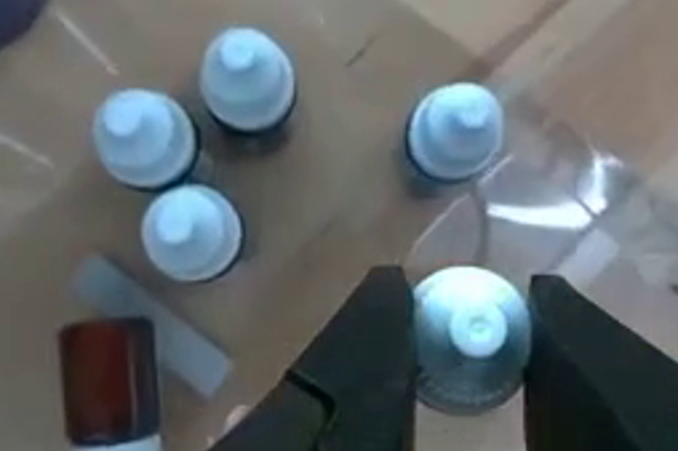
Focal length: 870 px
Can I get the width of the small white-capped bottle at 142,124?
I'd put it at 1.8 cm.
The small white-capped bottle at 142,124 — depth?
The depth is 15.1 cm.
